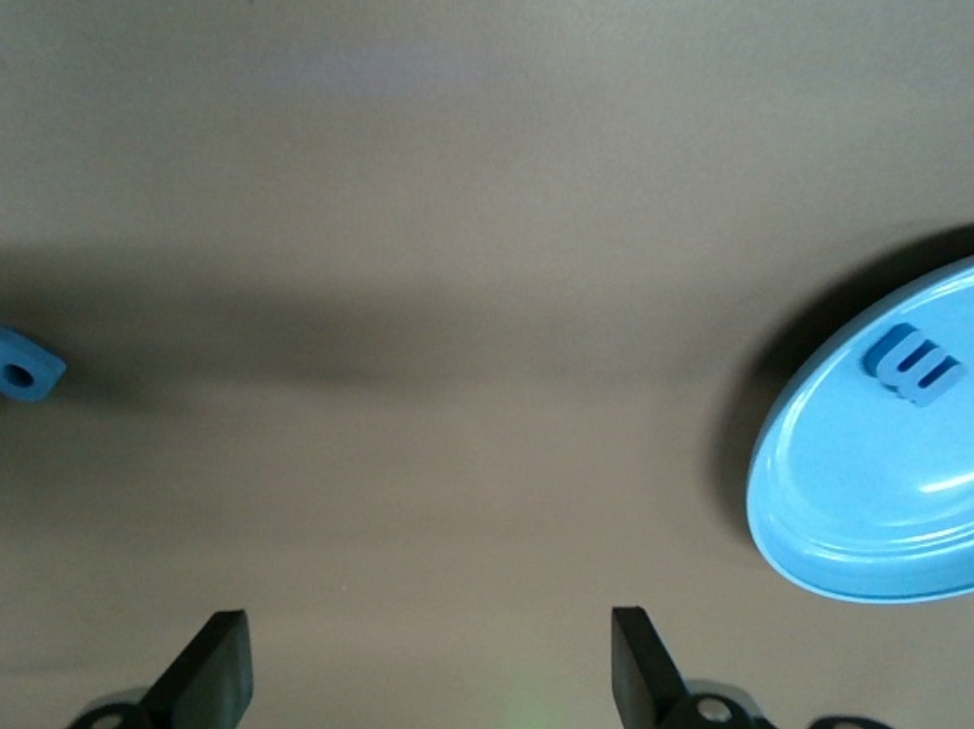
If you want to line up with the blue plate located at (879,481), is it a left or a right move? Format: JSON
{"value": "right"}

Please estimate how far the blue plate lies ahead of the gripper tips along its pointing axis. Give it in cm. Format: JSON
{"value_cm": 14.2}

